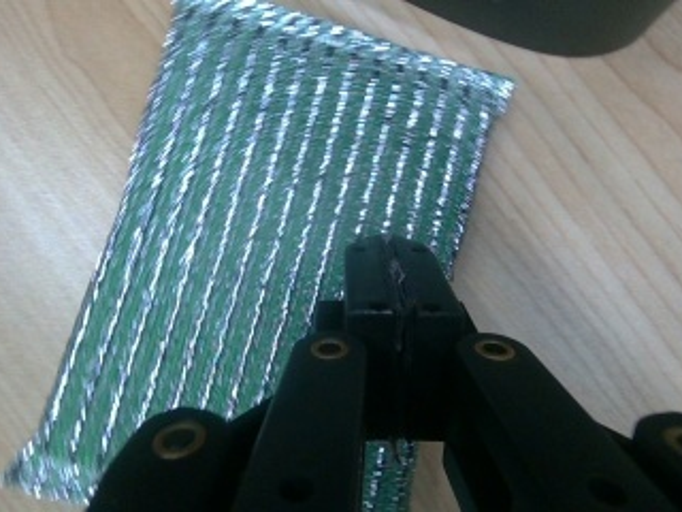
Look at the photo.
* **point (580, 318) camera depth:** 13.0 cm
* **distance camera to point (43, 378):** 12.0 cm
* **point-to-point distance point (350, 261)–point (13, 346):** 9.4 cm
